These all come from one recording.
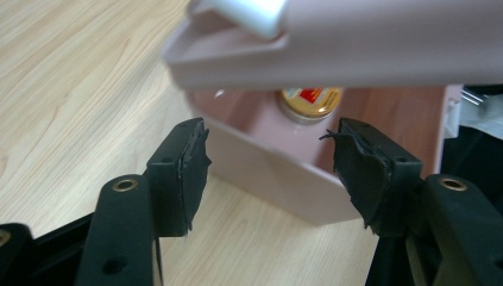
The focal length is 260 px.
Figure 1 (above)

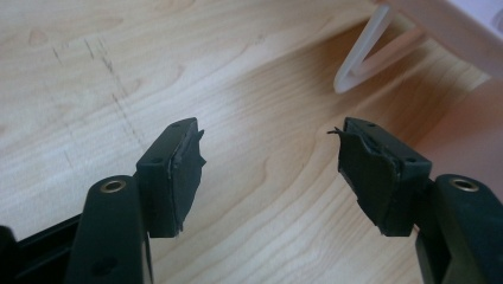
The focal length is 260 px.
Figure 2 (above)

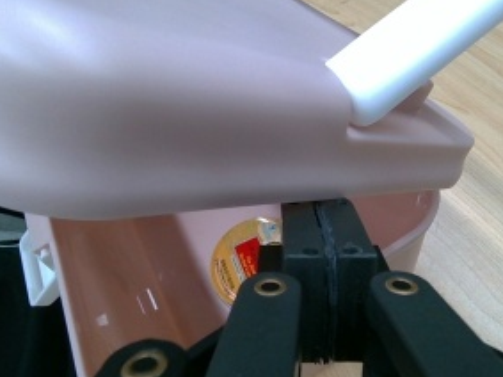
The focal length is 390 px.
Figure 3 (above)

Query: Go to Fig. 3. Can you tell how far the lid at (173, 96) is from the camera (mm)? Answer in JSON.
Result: {"value_mm": 67}
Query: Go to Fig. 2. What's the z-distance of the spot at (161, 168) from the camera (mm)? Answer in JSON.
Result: {"value_mm": 74}
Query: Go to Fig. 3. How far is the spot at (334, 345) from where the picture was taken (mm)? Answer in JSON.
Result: {"value_mm": 77}
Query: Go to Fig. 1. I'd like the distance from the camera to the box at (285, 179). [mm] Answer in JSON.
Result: {"value_mm": 173}
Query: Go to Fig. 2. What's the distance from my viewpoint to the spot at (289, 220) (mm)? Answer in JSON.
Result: {"value_mm": 174}
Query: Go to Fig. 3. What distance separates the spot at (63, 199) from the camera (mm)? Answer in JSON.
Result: {"value_mm": 70}
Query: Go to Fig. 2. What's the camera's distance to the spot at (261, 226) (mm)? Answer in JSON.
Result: {"value_mm": 167}
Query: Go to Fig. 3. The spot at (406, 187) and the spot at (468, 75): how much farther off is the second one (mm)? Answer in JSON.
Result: {"value_mm": 216}
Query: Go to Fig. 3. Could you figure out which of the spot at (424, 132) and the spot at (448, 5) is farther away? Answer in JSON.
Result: {"value": "spot at (424, 132)"}
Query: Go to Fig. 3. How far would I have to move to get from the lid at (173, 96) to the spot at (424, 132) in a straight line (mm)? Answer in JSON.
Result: {"value_mm": 83}
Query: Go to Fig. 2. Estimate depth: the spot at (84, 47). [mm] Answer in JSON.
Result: {"value_mm": 180}
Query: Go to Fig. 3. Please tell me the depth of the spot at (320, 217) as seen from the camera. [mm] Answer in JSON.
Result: {"value_mm": 92}
